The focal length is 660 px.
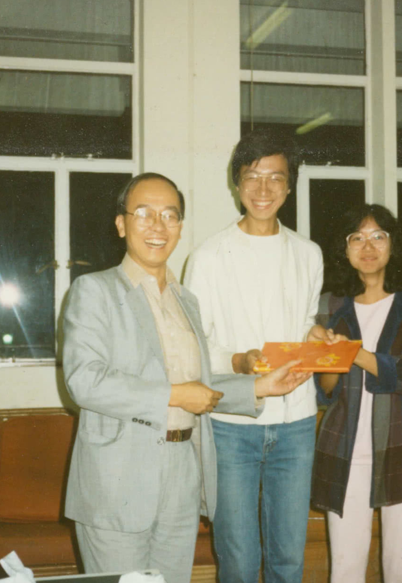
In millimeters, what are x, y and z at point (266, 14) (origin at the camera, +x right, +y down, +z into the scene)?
(466, -1962, 4823)

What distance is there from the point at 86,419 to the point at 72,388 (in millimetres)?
119

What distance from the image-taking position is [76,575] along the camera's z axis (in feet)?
4.04

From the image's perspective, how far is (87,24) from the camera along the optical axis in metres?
4.63

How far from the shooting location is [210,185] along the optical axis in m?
4.33

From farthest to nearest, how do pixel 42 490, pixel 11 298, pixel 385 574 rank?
pixel 11 298 → pixel 42 490 → pixel 385 574

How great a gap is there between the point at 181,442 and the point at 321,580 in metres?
1.97

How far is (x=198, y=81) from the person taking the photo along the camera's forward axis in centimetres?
433

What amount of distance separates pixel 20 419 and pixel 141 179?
2152 mm

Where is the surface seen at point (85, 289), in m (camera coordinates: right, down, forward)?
(-0.31, 0.00, 1.78)

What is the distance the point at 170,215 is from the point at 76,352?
0.49 meters

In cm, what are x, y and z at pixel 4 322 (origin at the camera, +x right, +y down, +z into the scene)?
(-128, 20, 432)

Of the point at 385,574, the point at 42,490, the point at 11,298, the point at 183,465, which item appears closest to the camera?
the point at 183,465

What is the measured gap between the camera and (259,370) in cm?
199

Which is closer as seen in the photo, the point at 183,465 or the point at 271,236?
the point at 183,465

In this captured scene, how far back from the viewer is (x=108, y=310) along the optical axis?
179 centimetres

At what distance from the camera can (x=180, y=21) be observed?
4344mm

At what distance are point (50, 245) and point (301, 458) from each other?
2743mm

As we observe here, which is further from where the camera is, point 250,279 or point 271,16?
point 271,16

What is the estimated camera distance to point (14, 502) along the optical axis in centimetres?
337

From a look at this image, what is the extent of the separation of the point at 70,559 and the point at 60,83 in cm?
309

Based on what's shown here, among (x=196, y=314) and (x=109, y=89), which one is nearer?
(x=196, y=314)

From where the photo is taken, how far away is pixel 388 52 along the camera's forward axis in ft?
15.9
